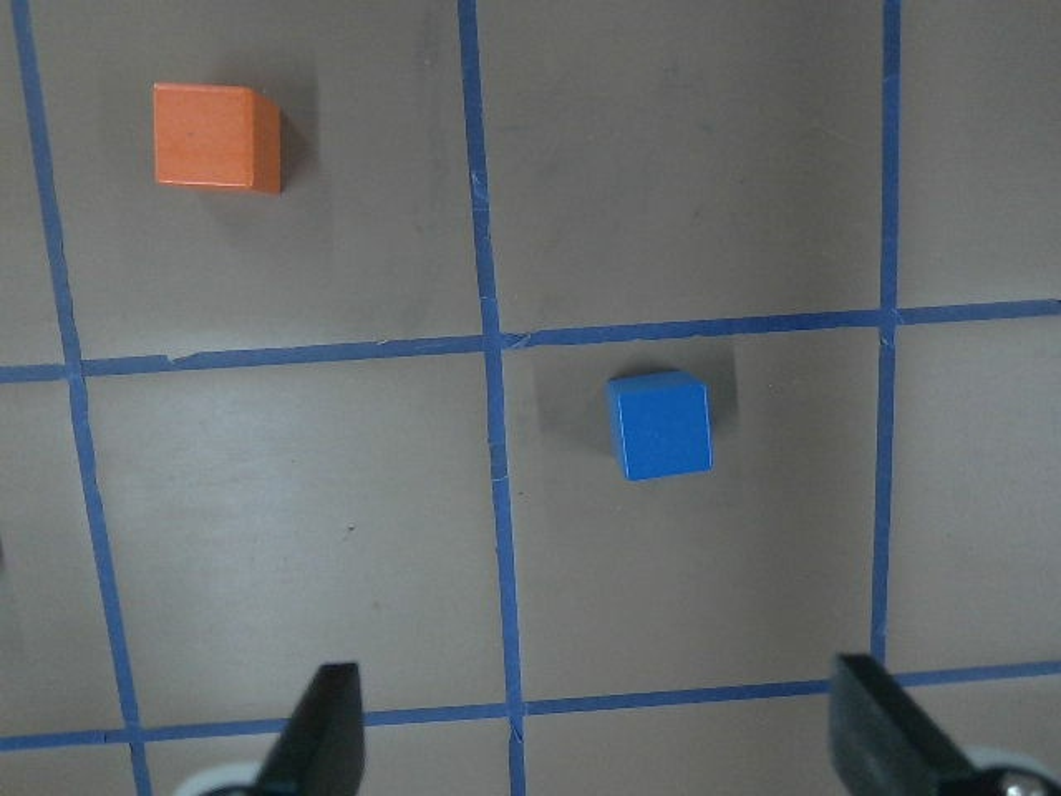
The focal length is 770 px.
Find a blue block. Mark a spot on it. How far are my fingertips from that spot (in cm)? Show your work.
Where the fingertips would meet: at (590, 675), depth ≈ 16.0 cm
Blue block: at (660, 422), depth ≈ 41.4 cm
Ahead = object depth − fingertip depth = 41.4 − 16.0 = 25.4 cm
Right of the fingertips ≈ 5.6 cm
Down from the fingertips ≈ -4.5 cm
Distance = √(ahead² + right² + down²) = √(25.4² + 5.6² + (-4.5)²) = 26.4 cm
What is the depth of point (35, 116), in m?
0.423
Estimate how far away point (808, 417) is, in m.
0.467
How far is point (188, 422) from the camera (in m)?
0.457
